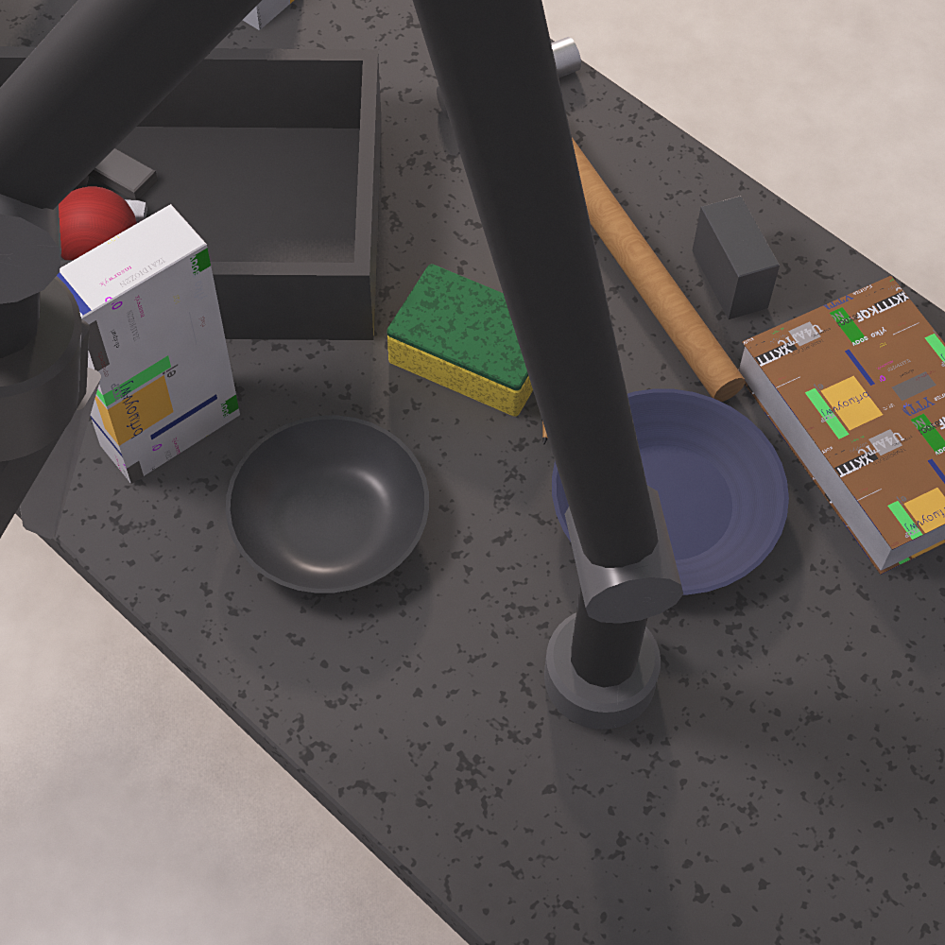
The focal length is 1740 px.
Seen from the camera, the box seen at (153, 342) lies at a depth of 104.9 centimetres.
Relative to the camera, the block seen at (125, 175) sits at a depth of 125.8 centimetres.
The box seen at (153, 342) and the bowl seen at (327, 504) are 16.5 centimetres apart.
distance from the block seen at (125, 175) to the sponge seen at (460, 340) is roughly 29.1 centimetres
